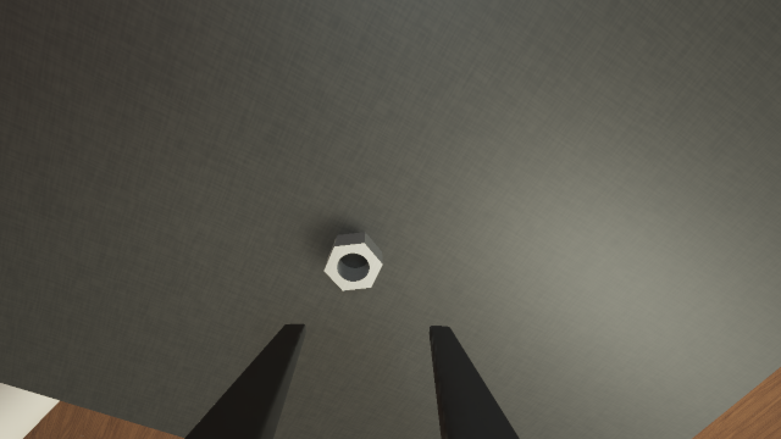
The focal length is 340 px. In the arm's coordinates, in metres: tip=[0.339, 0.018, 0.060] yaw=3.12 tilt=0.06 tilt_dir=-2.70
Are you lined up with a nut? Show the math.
Nut: pixel (349, 273)
Going straight down, the gripper lands at: (371, 229)
Error right in the picture ≈ -0.014 m
Error up in the picture ≈ -0.028 m
Picture right, in the arm's axes = (cos(yaw), sin(yaw)) = (cos(3.12), sin(3.12)) = (-1.000, 0.022)
Picture up, in the arm's axes = (-sin(yaw), cos(yaw)) = (-0.022, -1.000)
Move = error right * picture right + error up * picture up = -0.014 * (-1.000, 0.022) + (-0.028) * (-0.022, -1.000) = (0.015, 0.028) m
New position = tip + move = (0.339, 0.018) + (0.015, 0.028) = (0.354, 0.046) m
Distance to move = sqrt(0.015^2 + 0.028^2) = 0.032 m
Lined up (within 0.02 m)? 0.032 >= 0.02, so no
